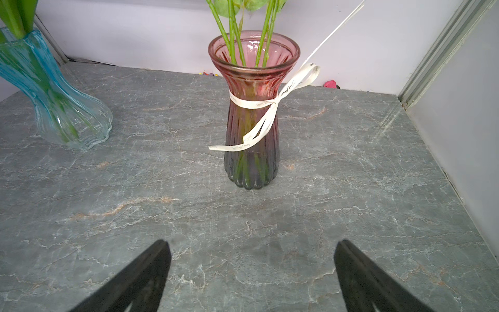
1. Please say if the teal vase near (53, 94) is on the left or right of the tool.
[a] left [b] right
a
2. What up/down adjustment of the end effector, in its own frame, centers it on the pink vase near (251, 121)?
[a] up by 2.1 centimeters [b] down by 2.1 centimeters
a
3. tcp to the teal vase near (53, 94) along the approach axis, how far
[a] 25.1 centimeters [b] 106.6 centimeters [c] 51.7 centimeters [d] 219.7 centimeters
a
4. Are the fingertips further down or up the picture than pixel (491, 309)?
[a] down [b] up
b
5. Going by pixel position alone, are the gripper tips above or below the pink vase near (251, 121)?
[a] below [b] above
a
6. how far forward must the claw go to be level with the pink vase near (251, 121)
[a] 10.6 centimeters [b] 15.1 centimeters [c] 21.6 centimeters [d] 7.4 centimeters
b
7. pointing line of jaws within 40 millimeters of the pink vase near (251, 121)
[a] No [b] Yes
b
